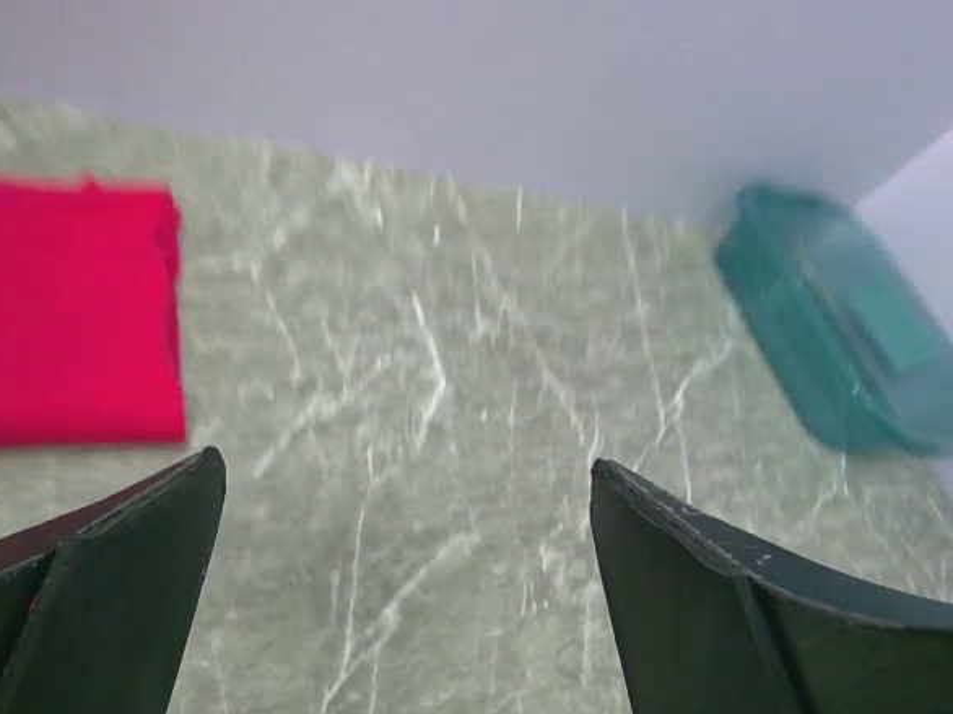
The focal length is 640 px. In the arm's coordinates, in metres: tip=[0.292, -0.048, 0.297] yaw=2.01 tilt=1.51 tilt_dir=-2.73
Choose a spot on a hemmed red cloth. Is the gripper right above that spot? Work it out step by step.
Hemmed red cloth: pixel (47, 317)
Spot straight below the gripper: (240, 689)
Gap right in the picture ≈ -0.168 m
Gap up in the picture ≈ 0.214 m
Picture right, in the arm's axes = (cos(yaw), sin(yaw)) = (cos(2.01), sin(2.01)) = (-0.425, 0.905)
Picture up, in the arm's axes = (-sin(yaw), cos(yaw)) = (-0.905, -0.425)
Move = gap right × picture right + gap up × picture up = -0.168 × (-0.425, 0.905) + 0.214 × (-0.905, -0.425) = (-0.122, -0.243) m
New position = tip + move = (0.292, -0.048) + (-0.122, -0.243) = (0.170, -0.291) m
Length of the move = √((-0.122)² + (-0.243)²) = 0.272 m
Lined up (within 0.02 m)? 0.272 ≥ 0.02, so no
